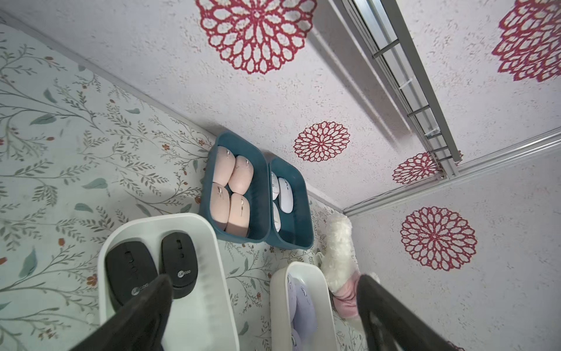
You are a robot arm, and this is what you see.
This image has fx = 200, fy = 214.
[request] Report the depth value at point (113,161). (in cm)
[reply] 34.7
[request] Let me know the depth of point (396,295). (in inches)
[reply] 28.7
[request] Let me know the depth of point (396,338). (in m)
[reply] 0.069
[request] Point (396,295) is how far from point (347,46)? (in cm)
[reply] 81.3
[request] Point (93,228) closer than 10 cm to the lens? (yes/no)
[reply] no
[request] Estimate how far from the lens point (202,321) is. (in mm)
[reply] 335
